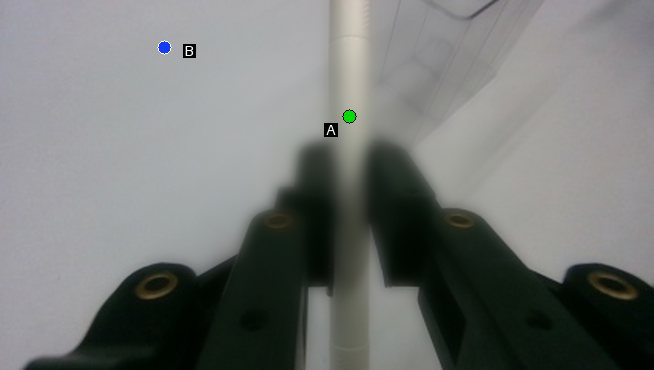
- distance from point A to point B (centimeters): 24.9
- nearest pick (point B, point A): point A
